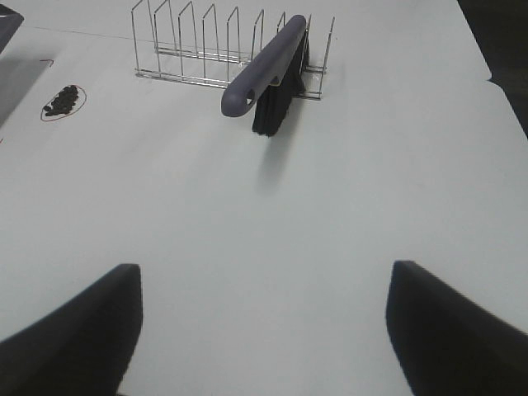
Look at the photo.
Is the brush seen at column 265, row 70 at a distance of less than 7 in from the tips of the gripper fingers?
Nope.
